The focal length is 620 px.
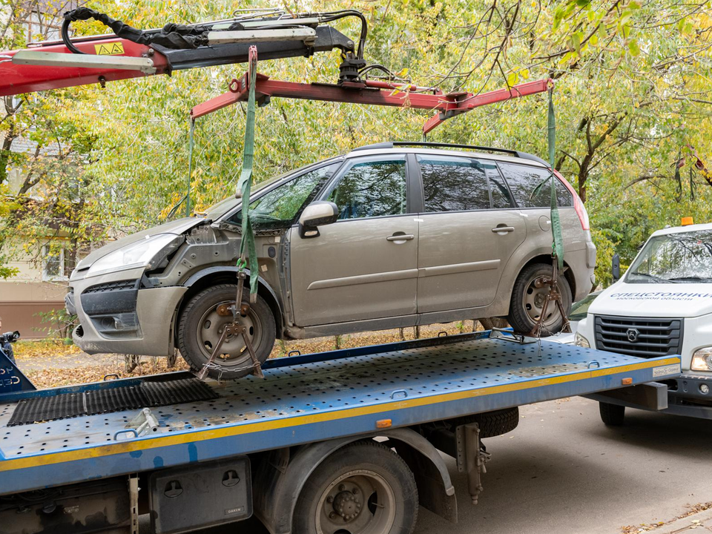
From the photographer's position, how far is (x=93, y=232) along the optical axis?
43.8 feet

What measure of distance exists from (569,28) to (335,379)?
398cm

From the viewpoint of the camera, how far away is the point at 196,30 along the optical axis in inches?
164

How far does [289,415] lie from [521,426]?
484 centimetres

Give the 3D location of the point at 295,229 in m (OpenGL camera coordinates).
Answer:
(-0.44, 0.27, -4.45)

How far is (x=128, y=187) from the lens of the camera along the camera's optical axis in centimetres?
1034

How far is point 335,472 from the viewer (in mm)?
4016

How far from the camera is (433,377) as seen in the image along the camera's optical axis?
16.0 ft

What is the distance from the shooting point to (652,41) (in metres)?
10.8

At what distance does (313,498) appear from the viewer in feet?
13.0

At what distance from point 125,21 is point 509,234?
7.24 meters

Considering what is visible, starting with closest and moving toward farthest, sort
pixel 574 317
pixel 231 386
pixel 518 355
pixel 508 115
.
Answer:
1. pixel 231 386
2. pixel 518 355
3. pixel 574 317
4. pixel 508 115

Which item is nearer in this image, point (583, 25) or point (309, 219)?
point (309, 219)

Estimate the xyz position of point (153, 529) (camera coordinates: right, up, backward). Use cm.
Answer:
(-119, -154, -363)

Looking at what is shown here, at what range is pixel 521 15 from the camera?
1171cm

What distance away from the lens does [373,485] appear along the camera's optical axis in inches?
168

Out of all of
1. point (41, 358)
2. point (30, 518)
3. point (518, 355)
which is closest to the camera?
point (30, 518)

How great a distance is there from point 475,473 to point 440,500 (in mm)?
419

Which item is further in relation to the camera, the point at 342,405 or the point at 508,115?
the point at 508,115

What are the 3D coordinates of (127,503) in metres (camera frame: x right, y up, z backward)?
(-1.34, -1.38, -3.63)

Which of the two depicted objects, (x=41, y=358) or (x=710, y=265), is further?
(x=41, y=358)

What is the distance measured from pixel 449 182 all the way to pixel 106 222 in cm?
831

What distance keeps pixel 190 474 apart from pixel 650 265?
6.06 m
